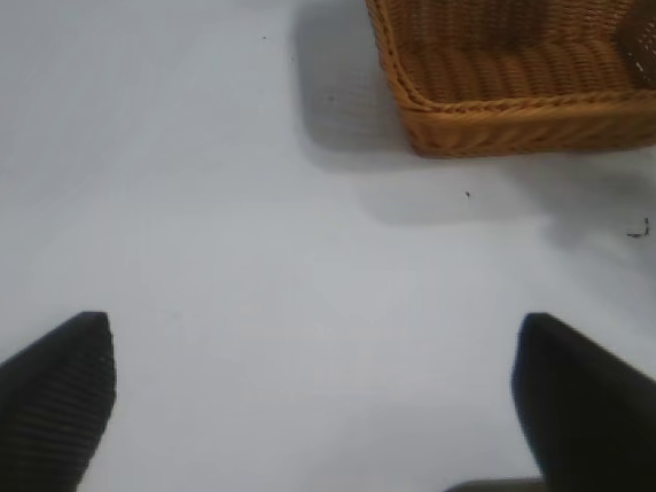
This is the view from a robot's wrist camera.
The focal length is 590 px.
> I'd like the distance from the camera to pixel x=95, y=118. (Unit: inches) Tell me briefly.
From the viewpoint of this photo, pixel x=95, y=118 is 20.2 inches away.
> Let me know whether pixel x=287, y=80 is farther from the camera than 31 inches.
No
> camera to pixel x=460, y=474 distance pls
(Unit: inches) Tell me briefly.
Seen from the camera, pixel x=460, y=474 lies at a depth of 13.6 inches.
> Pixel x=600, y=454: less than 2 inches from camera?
No
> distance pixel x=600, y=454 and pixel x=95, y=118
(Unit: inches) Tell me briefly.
The real-world distance between pixel x=600, y=454 and pixel x=95, y=118 is approximately 19.9 inches.
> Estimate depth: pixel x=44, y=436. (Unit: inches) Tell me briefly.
From the lens, pixel x=44, y=436 is about 3.8 inches away.
